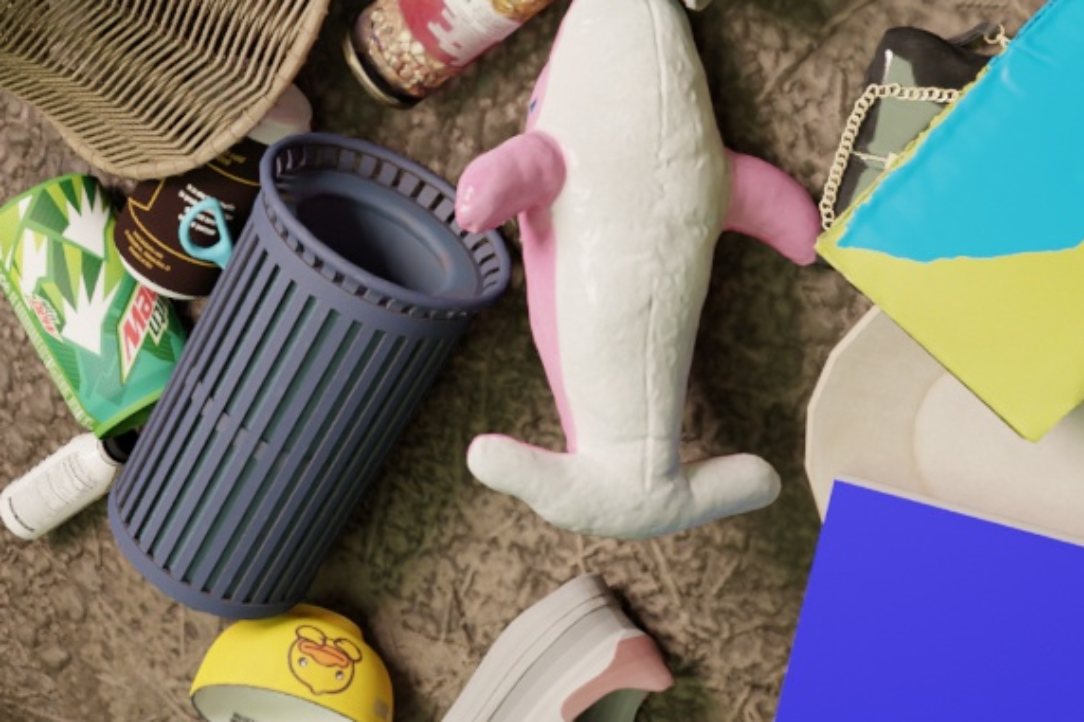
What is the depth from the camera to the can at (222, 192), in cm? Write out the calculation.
Opposite edges: (292, 84), (165, 297)
True size across the line of sight ≈ 13.9 cm
Apparent size = √((292 - 165)² + (297 - 84)²) = 248 px
Focal length ≈ 1740 px
Distance from the camera = focal length · true size / apparent size = 1740 · 13.9 / 248 = 97.5 cm
